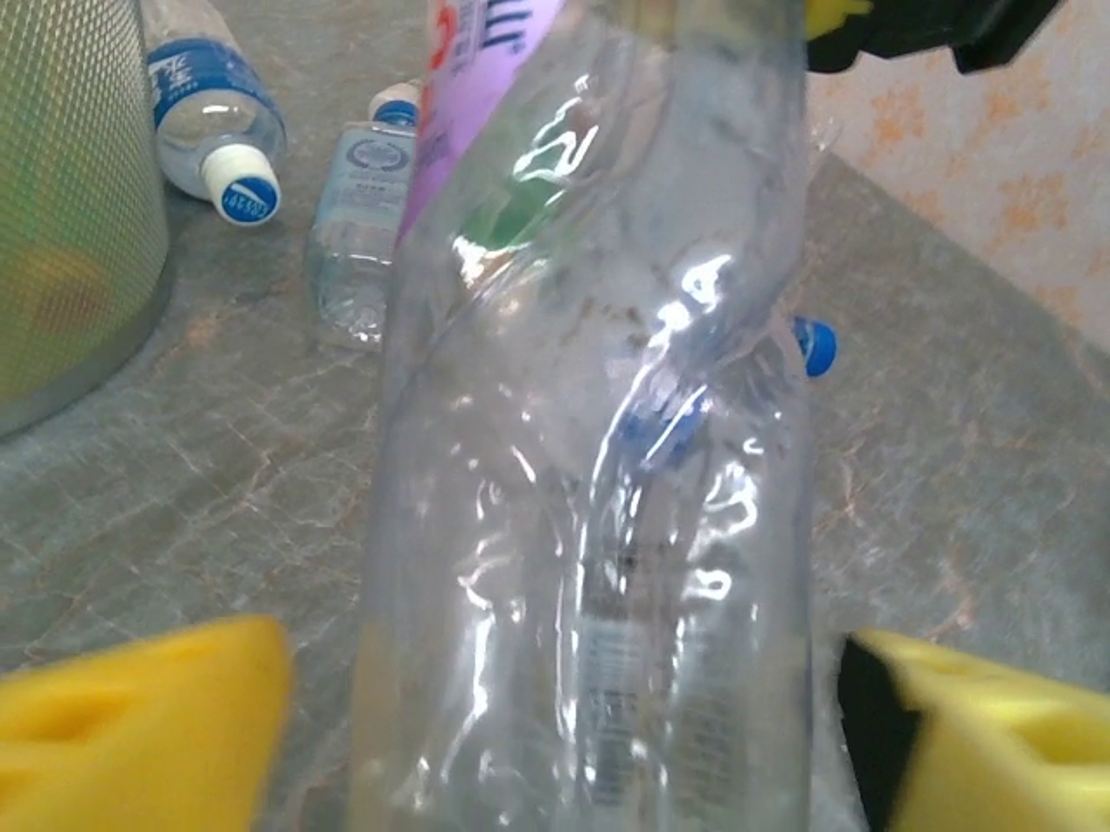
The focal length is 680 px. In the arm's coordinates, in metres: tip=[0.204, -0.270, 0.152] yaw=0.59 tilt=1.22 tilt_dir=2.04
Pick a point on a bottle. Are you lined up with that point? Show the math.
Bottle: at (217, 120)
Going straight down, the gripper lands: below the picture
Error right in the picture ~ -0.135 m
Error up in the picture ~ 0.273 m
Picture right, in the arm's axes = (cos(yaw), sin(yaw)) = (cos(0.59), sin(0.59)) = (0.831, 0.556)
Picture up, in the arm's axes = (-sin(yaw), cos(yaw)) = (-0.556, 0.831)
Move = error right * picture right + error up * picture up = -0.135 * (0.831, 0.556) + 0.273 * (-0.556, 0.831) = (-0.264, 0.152) m
Target = tip + move = (0.204, -0.270) + (-0.264, 0.152) = (-0.060, -0.118) m
Length of the move = sqrt((-0.264)**2 + 0.152**2) = 0.305 m
Lined up (within 0.02 m)? 0.305 >= 0.02, so no
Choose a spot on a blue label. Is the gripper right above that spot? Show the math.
Blue label: at (248, 200)
Going straight down, the gripper lands: below the picture
Error right in the picture ~ -0.114 m
Error up in the picture ~ 0.245 m
Picture right, in the arm's axes = (cos(yaw), sin(yaw)) = (cos(0.59), sin(0.59)) = (0.831, 0.556)
Picture up, in the arm's axes = (-sin(yaw), cos(yaw)) = (-0.556, 0.831)
Move = error right * picture right + error up * picture up = -0.114 * (0.831, 0.556) + 0.245 * (-0.556, 0.831) = (-0.231, 0.140) m
Target = tip + move = (0.204, -0.270) + (-0.231, 0.140) = (-0.027, -0.130) m
Length of the move = sqrt((-0.231)**2 + 0.140**2) = 0.270 m
Lined up (within 0.02 m)? 0.270 >= 0.02, so no
